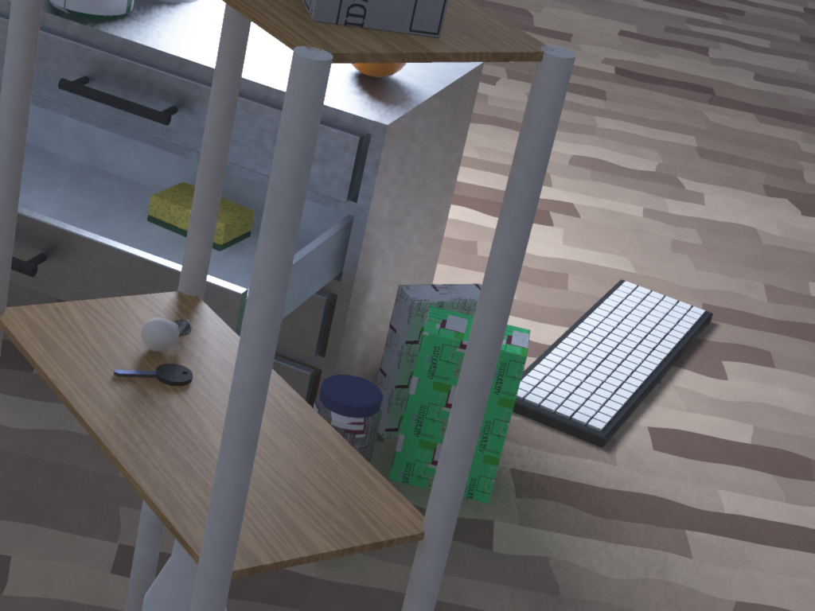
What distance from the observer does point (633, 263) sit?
2418mm

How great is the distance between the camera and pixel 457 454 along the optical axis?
106.3cm

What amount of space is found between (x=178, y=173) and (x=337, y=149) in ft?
0.74

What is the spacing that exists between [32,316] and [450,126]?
28.29 inches

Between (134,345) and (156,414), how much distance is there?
0.09 m

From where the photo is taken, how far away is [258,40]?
180.4 centimetres

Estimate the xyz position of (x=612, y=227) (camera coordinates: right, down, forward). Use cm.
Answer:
(29.3, -11.1, 252.3)

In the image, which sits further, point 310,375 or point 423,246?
point 423,246

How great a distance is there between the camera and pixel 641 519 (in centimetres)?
180.0

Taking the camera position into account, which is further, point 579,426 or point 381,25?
point 579,426

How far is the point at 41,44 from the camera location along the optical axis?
174.4 centimetres

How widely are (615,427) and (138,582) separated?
68.7 centimetres

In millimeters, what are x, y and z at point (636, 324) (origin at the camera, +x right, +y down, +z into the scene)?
(284, 23, 2195)

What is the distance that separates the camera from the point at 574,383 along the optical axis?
201.0cm

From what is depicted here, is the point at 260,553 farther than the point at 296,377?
No

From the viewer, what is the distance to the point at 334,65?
1.78 meters

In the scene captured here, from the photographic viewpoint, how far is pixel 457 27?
96.8 centimetres
